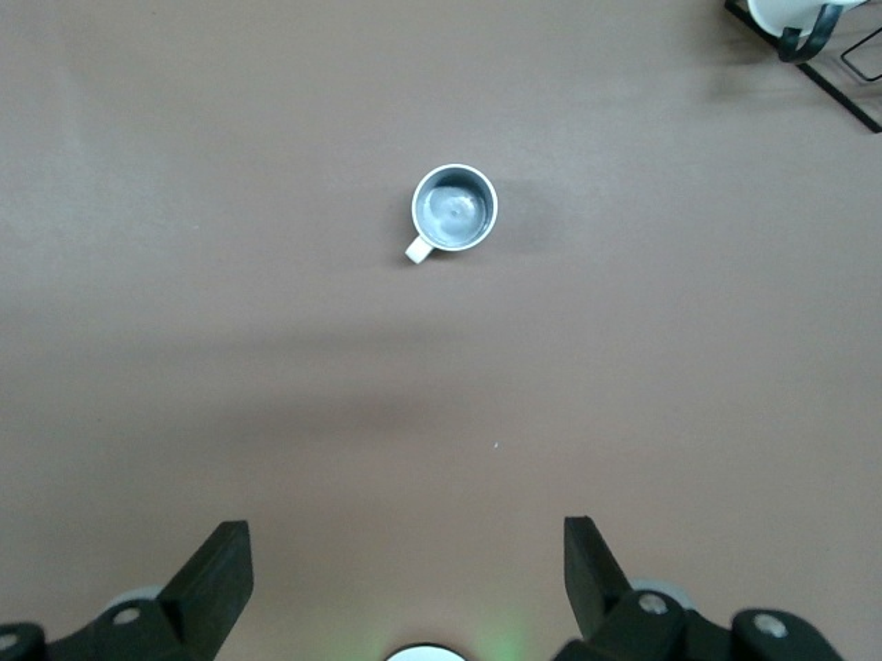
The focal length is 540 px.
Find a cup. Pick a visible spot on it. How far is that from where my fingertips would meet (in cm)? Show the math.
Where the fingertips would meet: at (409, 526), depth: about 16.4 cm
Cup: at (455, 205), depth: about 59.2 cm
Ahead = object depth - fingertip depth = 59.2 - 16.4 = 42.8 cm
Right of the fingertips: about 2.3 cm
Down from the fingertips: about -20.1 cm
Total distance = sqrt(ahead^2 + right^2 + down^2) = sqrt(42.8^2 + 2.3^2 + (-20.1)^2) = 47.3 cm
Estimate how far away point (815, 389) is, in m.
0.629
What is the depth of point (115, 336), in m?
0.649
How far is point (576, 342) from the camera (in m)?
0.630
